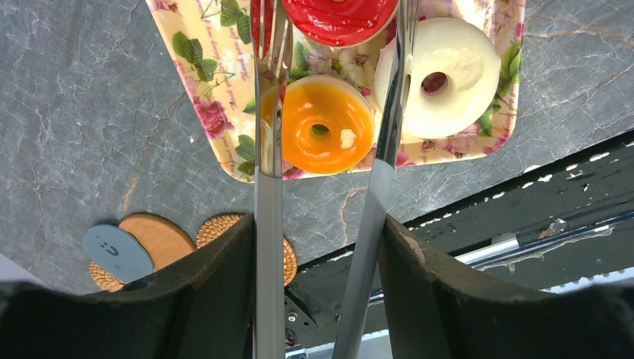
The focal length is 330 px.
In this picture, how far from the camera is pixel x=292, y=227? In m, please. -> 0.308 m.
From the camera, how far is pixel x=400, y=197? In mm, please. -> 268 mm.
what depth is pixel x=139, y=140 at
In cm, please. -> 28.6 cm.
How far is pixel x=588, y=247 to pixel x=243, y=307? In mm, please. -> 279 mm.
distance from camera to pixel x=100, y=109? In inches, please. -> 10.9 in.
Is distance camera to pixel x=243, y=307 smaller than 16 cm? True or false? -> True.
